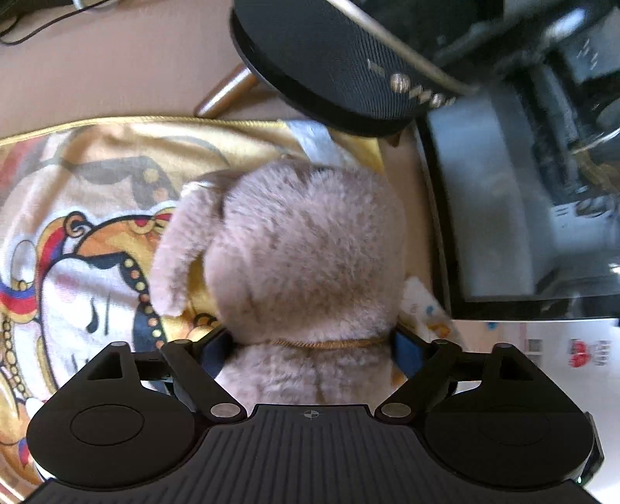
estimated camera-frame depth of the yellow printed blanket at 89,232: 13.9 cm
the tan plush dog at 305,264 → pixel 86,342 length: 14.3 cm
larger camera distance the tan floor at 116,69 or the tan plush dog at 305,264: the tan floor
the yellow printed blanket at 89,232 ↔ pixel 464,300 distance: 33.2 cm
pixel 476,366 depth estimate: 8.1 cm
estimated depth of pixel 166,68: 16.6 cm
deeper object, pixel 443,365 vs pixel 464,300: pixel 464,300
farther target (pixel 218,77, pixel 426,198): pixel 426,198
